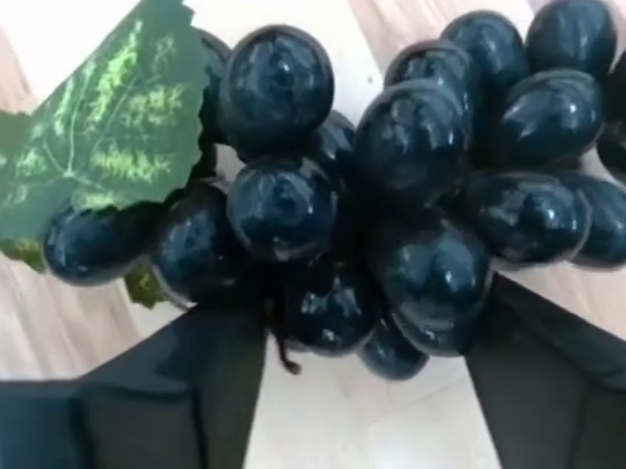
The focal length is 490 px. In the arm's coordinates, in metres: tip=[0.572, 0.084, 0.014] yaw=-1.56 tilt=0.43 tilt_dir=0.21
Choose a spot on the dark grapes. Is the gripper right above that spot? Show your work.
Dark grapes: at (429, 186)
Going straight down, the gripper lands at: (355, 284)
Error right in the image ≈ 0.012 m
Error up in the image ≈ 0.020 m
Image right, in the arm's axes = (cos(yaw), sin(yaw)) = (cos(-1.56), sin(-1.56)) = (0.011, -1.000)
Image up, in the arm's axes = (-sin(yaw), cos(yaw)) = (1.000, 0.011)
Move = error right × image right + error up × image up = 0.012 × (0.011, -1.000) + 0.020 × (1.000, 0.011) = (0.020, -0.012) m
Target = tip + move = (0.572, 0.084) + (0.020, -0.012) = (0.592, 0.072) m
Length of the move = √(0.020² + (-0.012)²) = 0.023 m
Lined up (within 0.02 m)? 0.023 ≥ 0.02, so no
